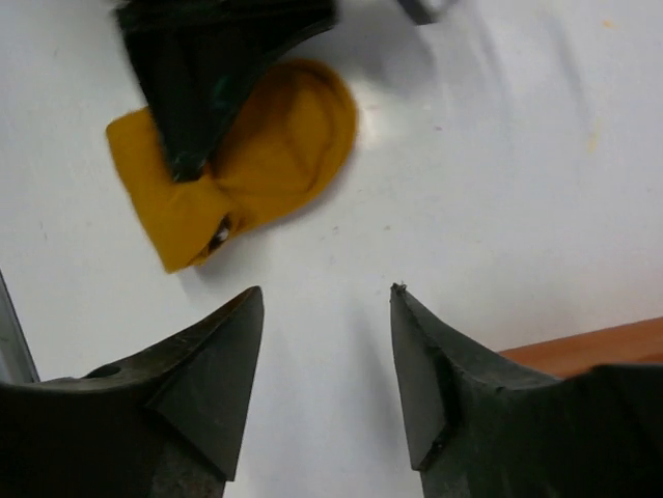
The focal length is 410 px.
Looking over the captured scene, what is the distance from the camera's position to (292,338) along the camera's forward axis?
0.831 feet

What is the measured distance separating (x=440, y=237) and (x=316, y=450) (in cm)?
15.4

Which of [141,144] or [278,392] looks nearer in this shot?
[141,144]

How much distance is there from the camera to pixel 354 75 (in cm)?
24.5

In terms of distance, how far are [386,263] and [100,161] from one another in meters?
0.19

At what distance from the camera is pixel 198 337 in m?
0.10

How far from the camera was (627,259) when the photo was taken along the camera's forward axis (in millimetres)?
246

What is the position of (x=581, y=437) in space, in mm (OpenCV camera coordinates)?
(23, 17, 37)

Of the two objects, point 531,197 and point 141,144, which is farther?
point 531,197

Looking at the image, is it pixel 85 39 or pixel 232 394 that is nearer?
pixel 232 394

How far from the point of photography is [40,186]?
0.25 meters

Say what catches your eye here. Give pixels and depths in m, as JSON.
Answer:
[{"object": "mustard sock", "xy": [294, 140], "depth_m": 0.245}]

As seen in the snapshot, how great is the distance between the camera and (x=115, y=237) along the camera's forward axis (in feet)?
0.83

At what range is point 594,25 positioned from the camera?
240mm

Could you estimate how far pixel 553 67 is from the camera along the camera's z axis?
0.793 ft

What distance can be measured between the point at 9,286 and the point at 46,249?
33 mm

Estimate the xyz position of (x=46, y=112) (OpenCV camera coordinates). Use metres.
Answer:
(-0.175, -0.083, 0.250)

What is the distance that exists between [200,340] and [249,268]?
158mm
